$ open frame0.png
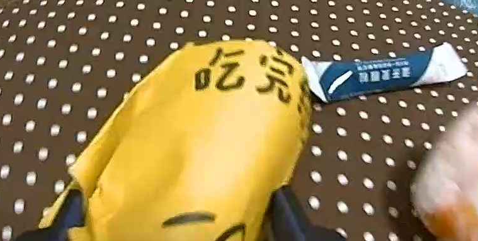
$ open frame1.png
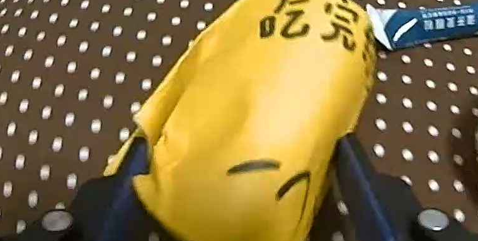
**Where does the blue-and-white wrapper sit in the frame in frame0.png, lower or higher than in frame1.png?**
lower

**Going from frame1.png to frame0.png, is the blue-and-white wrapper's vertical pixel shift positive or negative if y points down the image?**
positive

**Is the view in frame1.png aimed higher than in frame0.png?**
no

